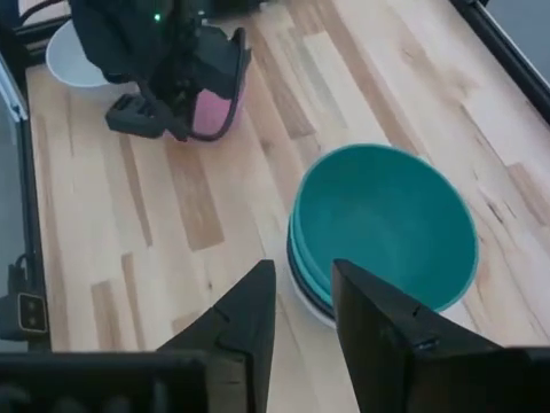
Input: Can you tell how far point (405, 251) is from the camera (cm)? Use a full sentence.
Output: Point (405, 251) appears at a camera distance of 33.6 cm.
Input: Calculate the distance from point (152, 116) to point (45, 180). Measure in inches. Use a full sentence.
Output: The 3D distance between point (152, 116) and point (45, 180) comes to 11.0 in.
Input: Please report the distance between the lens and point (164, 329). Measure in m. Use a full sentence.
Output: The camera is separated from point (164, 329) by 0.434 m.
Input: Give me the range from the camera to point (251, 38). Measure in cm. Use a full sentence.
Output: Point (251, 38) sits 62.4 cm from the camera.
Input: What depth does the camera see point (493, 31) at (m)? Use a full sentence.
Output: Point (493, 31) sits 0.605 m from the camera.
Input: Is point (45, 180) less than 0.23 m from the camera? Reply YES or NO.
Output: NO
